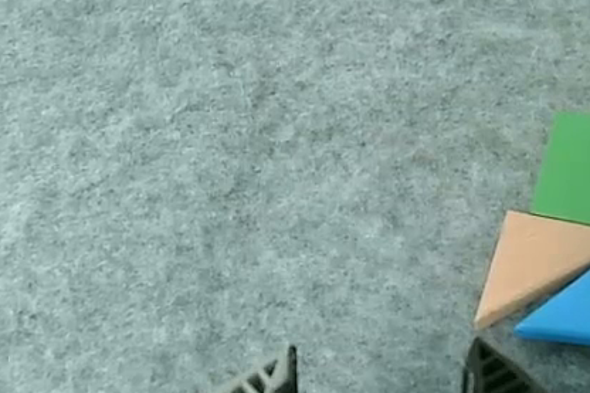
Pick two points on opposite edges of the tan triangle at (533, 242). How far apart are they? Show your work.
Actual size ≈ 2.2 cm
Endpoints: (516, 211), (558, 287)
Apparent size = √((558 - 516)² + (287 - 211)²) = 87 px
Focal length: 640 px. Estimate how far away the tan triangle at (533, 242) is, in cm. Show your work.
Depth = focal length · actual size / apparent size = 640 · 2.2 / 87 = 16.2 cm
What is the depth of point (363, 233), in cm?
18.5
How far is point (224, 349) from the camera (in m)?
0.180
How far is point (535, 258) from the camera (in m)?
0.162
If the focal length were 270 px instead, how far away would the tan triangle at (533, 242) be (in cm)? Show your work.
Depth = focal length · actual size / apparent size = 270 · 2.2 / 87 = 6.8 cm
